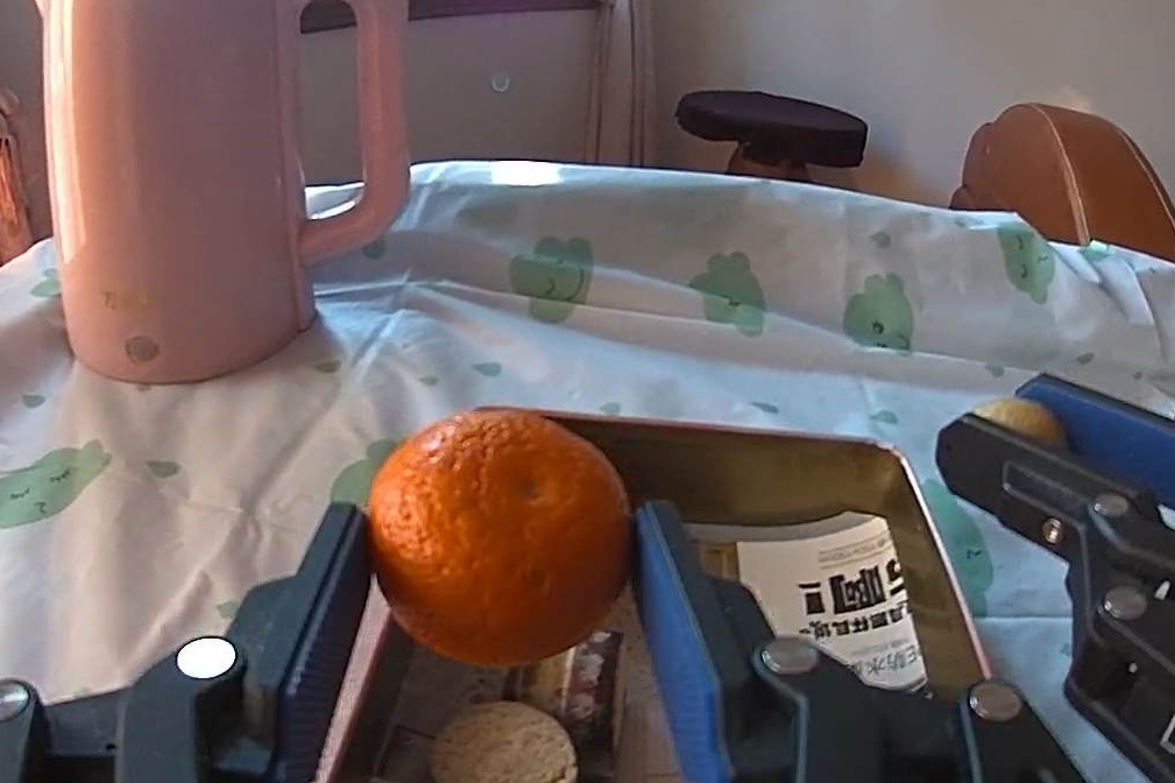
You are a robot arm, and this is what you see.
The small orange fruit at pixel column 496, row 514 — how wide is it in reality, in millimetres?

~42 mm.

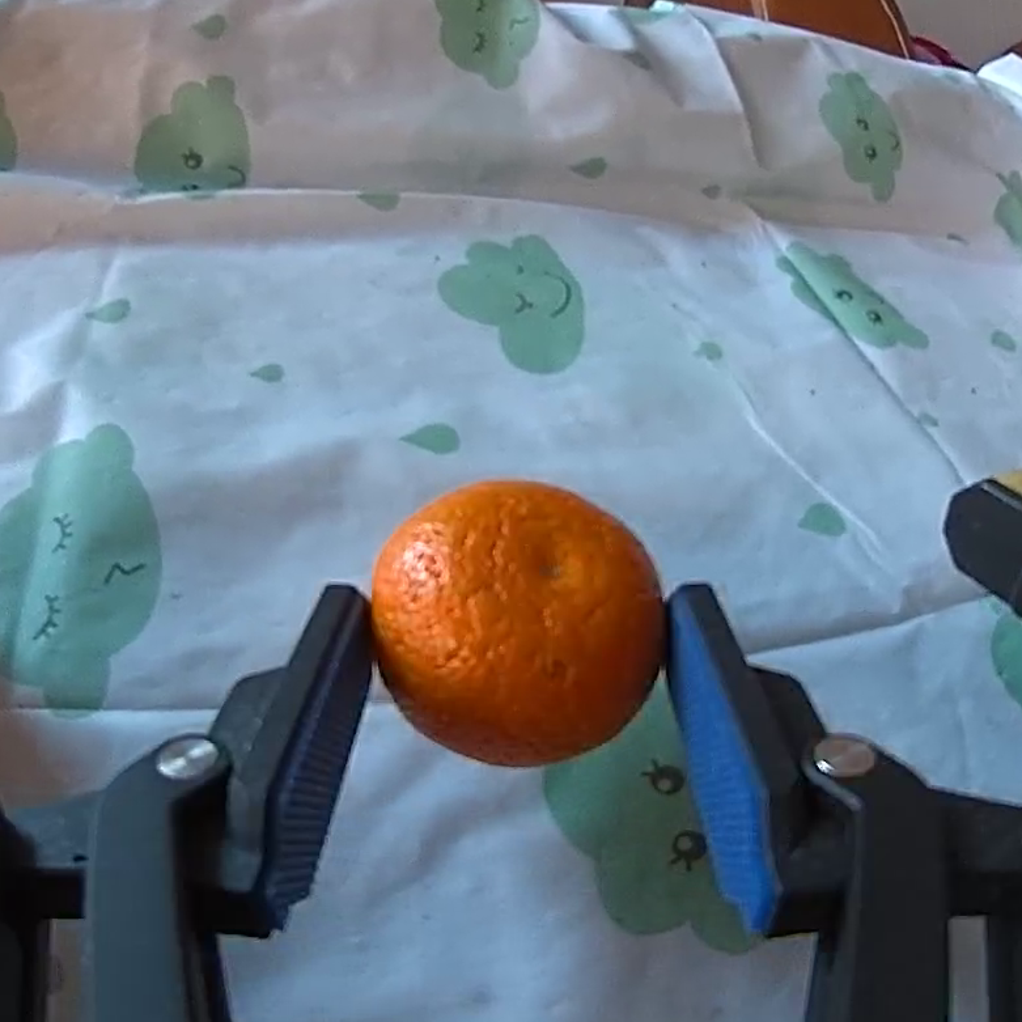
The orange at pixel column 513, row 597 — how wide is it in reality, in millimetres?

~42 mm.

